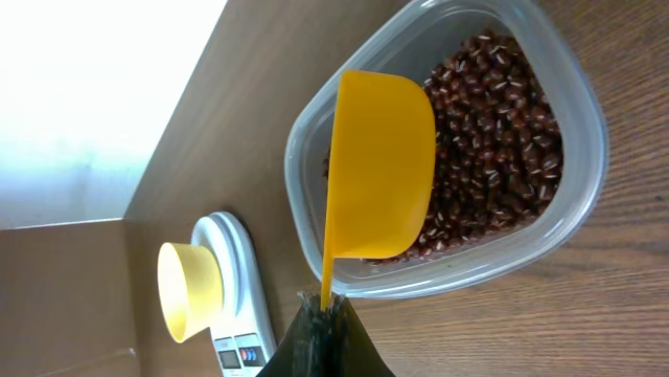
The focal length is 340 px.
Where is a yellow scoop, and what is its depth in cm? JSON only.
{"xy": [382, 153], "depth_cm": 10.2}
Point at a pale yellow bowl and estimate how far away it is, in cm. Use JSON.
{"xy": [189, 273], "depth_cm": 37.5}
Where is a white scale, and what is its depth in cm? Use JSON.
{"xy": [243, 338], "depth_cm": 40.7}
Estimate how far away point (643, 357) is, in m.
0.149
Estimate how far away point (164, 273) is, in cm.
45.3
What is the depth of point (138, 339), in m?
1.004
